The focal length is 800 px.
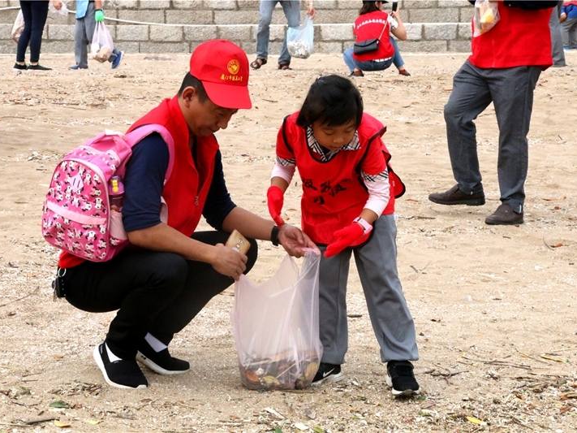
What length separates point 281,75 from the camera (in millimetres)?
10156

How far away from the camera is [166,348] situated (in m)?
2.97

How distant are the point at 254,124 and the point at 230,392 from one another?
5.60 metres

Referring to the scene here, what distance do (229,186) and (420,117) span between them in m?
3.32

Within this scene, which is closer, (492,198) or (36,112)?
(492,198)

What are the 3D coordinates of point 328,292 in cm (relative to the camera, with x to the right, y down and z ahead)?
(14, 28, 291)

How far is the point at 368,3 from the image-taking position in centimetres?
1024

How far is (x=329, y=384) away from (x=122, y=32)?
41.8ft

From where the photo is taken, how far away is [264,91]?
366 inches

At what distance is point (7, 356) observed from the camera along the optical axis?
3.06 metres

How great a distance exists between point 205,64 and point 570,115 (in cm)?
688

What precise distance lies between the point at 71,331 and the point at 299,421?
1.30m

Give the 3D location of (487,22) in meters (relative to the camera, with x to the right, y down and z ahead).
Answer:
(1.23, -1.20, 4.98)

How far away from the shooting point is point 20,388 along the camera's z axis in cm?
271

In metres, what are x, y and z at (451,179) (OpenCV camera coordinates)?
(1.32, -0.30, 6.50)

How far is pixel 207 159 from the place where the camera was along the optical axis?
2.85 m

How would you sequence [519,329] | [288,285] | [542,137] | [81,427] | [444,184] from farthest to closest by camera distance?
[542,137], [444,184], [519,329], [288,285], [81,427]

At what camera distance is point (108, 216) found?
2603 mm

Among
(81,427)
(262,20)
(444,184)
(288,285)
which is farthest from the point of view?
(262,20)

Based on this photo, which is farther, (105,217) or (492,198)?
(492,198)

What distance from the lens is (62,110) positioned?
8304mm

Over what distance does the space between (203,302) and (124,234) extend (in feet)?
1.69

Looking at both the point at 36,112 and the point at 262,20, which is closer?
the point at 36,112
